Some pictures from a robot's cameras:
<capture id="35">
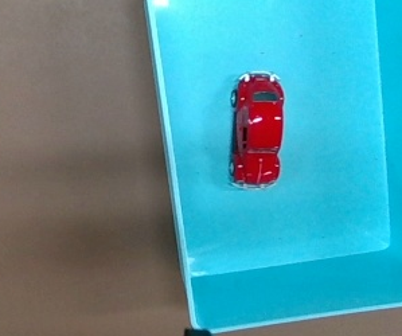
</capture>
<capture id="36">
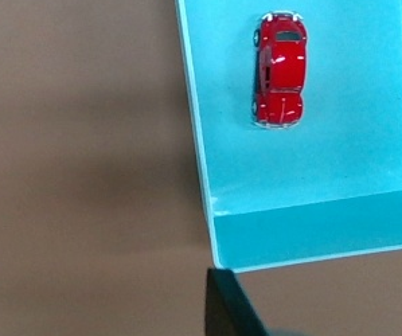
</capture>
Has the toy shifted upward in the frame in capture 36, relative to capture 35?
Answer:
Yes.
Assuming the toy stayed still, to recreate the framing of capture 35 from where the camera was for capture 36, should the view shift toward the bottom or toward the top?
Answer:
Toward the top.
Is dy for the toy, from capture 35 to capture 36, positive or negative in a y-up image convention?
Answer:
Positive.
